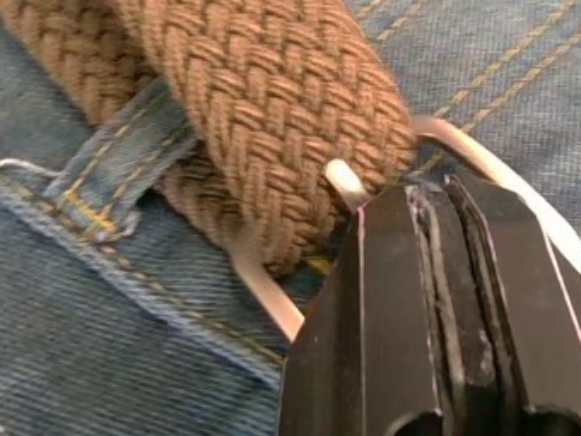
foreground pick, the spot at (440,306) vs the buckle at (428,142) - The spot at (440,306).
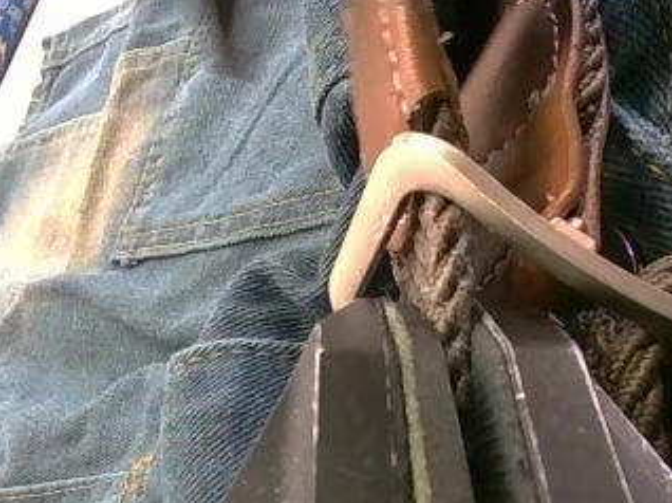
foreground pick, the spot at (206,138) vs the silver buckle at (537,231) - The silver buckle at (537,231).
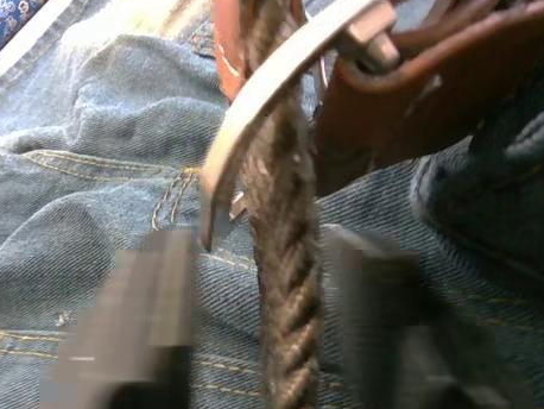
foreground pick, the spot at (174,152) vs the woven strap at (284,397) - The woven strap at (284,397).
